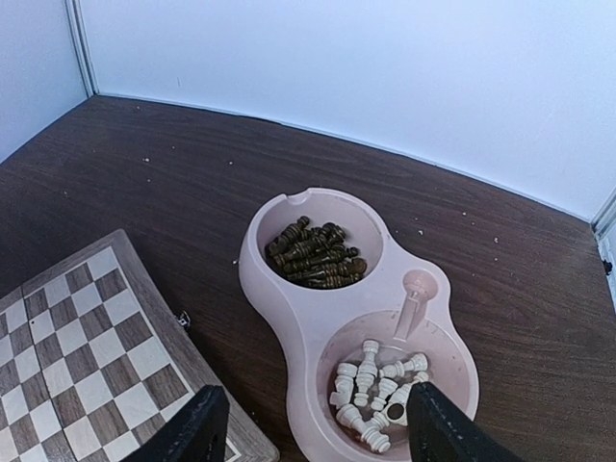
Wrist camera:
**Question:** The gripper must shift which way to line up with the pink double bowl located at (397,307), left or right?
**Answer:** Right.

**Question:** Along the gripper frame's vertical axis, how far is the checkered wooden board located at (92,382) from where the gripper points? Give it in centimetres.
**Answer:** Down by 11.6 centimetres.

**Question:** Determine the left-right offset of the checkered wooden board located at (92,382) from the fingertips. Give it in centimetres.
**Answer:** Left by 18.7 centimetres.

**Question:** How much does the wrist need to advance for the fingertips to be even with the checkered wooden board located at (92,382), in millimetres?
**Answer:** 78 millimetres.

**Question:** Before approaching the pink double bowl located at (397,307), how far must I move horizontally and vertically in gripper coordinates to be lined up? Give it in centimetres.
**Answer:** Right by 6.7 centimetres; down by 7.7 centimetres.

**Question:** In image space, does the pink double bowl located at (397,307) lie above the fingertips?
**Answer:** Yes.

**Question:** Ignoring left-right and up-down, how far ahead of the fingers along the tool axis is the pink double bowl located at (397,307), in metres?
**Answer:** 0.149 metres.

